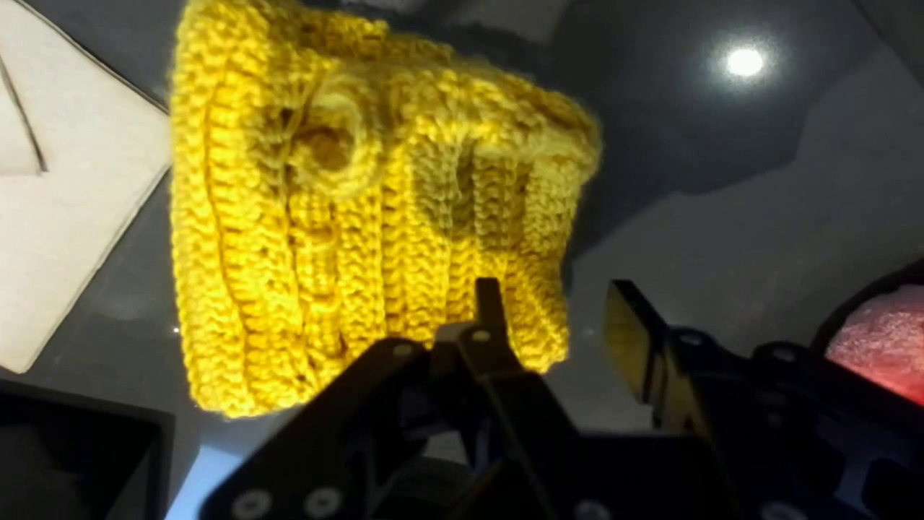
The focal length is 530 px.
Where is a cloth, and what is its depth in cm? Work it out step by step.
Pixel: (376, 238)
Endpoints: (170, 209), (576, 209)
Apparent size = 576 - 170 = 406 px
Actual size ≈ 13.4 cm
Depth = focal length * actual size / apparent size = 530 * 13.4 / 406 = 17.5 cm
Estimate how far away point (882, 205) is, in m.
0.24
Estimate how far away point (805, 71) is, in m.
0.21
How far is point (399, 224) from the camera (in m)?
0.17
